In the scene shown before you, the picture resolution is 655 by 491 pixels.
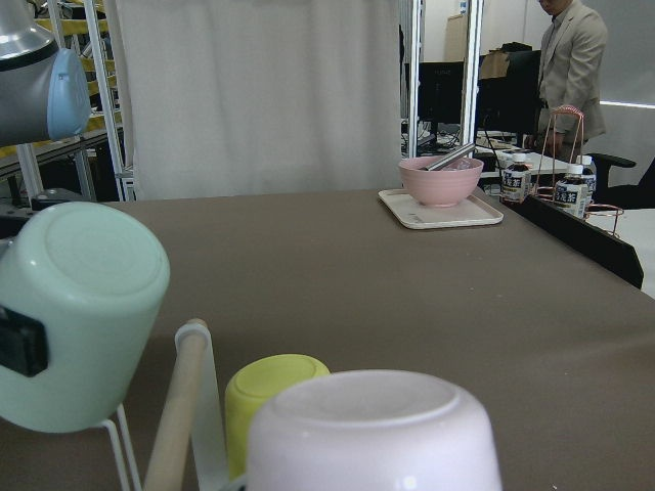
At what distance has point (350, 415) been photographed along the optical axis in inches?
3.89

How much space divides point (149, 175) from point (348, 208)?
1.029m

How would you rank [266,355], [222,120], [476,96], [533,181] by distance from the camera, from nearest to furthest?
[266,355] → [533,181] → [476,96] → [222,120]

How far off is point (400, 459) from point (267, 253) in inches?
31.60

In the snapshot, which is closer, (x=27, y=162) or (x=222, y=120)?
(x=27, y=162)

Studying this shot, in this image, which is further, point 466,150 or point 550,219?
point 466,150

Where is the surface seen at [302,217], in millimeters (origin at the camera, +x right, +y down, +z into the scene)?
(-61, -61, 1089)

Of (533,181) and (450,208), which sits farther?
(533,181)

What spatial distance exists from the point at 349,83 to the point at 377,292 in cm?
131.7

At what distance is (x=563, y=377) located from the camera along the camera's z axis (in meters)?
0.497

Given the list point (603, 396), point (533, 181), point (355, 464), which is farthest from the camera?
point (533, 181)

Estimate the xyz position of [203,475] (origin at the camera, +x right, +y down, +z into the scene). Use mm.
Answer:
(-76, 141, 288)

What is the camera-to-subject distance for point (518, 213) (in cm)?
106.7

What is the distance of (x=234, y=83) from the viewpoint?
5.853 ft

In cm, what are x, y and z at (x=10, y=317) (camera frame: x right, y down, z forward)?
(-14.6, 3.4, 21.7)

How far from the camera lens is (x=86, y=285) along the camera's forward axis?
0.736 ft

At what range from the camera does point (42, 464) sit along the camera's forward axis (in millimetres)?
408

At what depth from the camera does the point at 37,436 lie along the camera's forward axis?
44.2cm

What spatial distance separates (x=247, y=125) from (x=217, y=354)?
1404mm

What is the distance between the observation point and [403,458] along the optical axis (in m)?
0.089

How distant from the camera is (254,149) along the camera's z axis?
1.853 m

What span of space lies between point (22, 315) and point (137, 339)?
0.054 metres

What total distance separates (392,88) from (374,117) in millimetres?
130
